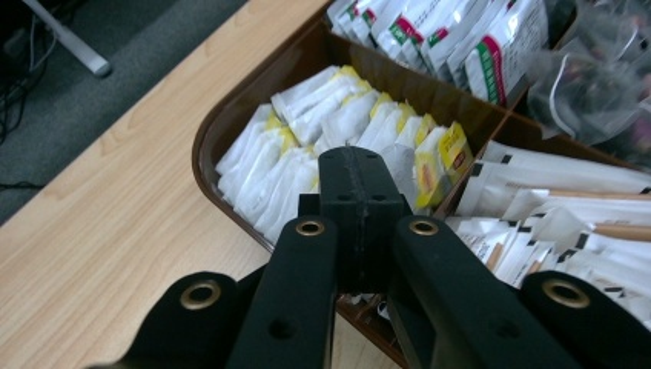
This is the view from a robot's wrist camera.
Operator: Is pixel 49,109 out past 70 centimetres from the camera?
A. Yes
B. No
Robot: A
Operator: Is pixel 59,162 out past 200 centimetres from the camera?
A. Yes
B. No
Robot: B
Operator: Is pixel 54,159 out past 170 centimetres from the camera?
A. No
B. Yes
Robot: A
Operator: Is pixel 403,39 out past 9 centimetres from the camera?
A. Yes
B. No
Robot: A
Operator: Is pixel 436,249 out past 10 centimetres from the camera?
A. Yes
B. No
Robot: B
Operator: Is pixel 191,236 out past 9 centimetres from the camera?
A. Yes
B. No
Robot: A
